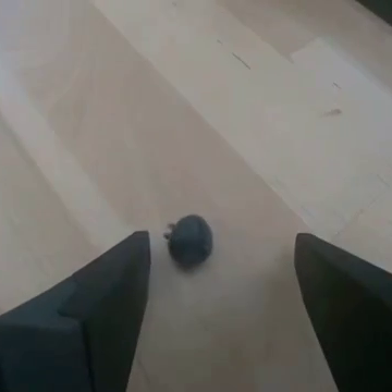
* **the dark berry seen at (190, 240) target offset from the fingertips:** left: 1 centimetre / up: 0 centimetres / forward: 1 centimetre
